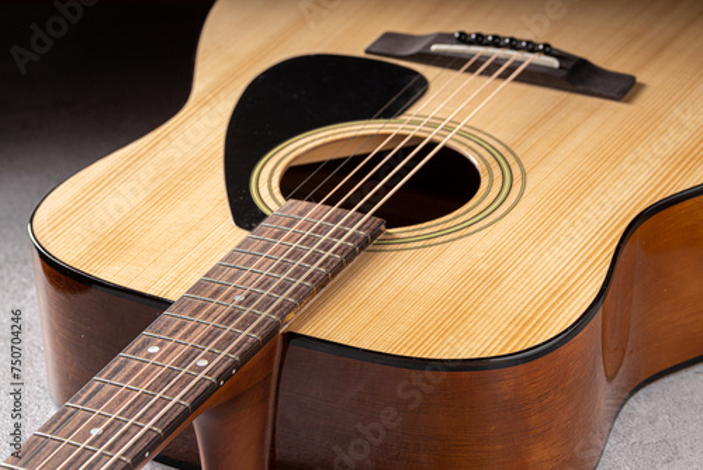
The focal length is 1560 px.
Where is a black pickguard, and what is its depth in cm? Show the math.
Location: (307, 111)
Edges: (225, 159), (397, 65)
Size in pixels = sqrt((397 - 225)^2 + (159 - 65)^2) = 196 px
Real size: about 10.5 cm
Depth = focal length * real size / size in pixels = 1560 * 10.5 / 196 = 83.6 cm
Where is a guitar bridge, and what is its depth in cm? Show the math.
Location: (504, 49)
Edges: (371, 44), (633, 83)
Size in pixels = sqrt((633 - 371)^2 + (83 - 44)^2) = 265 px
Real size: about 14.7 cm
Depth = focal length * real size / size in pixels = 1560 * 14.7 / 265 = 86.5 cm
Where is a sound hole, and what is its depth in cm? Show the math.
Location: (407, 201)
Edges: (281, 183), (478, 186)
Size in pixels = sqrt((478 - 281)^2 + (186 - 183)^2) = 197 px
Real size: about 10.3 cm
Depth = focal length * real size / size in pixels = 1560 * 10.3 / 197 = 81.6 cm
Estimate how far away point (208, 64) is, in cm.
87.3
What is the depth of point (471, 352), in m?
0.663
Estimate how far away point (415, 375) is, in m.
0.661
